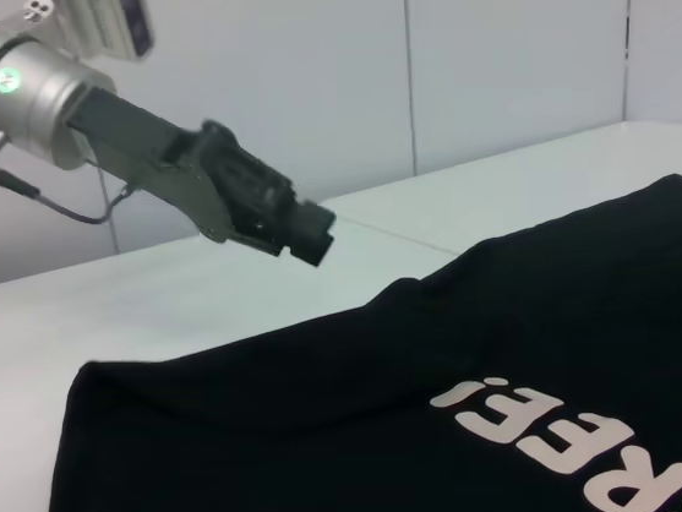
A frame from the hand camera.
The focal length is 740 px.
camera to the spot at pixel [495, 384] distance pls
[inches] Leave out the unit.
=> 17.0
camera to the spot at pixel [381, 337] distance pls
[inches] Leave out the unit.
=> 20.0
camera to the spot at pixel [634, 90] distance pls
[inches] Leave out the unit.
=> 45.6
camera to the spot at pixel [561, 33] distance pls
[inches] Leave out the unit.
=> 42.4
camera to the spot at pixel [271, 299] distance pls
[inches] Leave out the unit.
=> 24.3
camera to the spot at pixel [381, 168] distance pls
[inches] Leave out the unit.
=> 38.9
